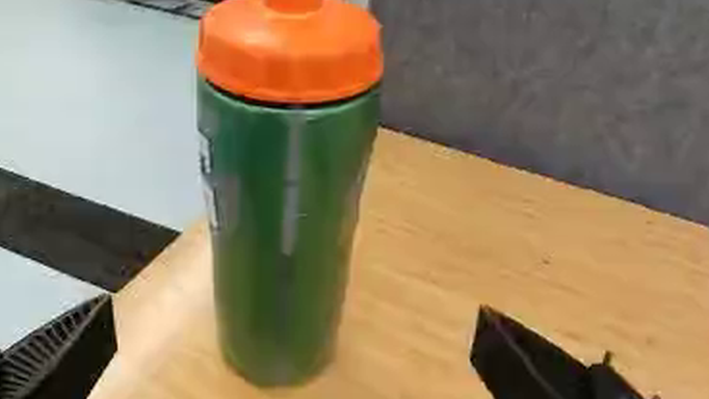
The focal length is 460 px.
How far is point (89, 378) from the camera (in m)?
0.162
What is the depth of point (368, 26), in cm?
15.9
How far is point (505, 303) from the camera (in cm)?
33.6
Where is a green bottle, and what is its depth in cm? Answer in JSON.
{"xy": [289, 54], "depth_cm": 14.7}
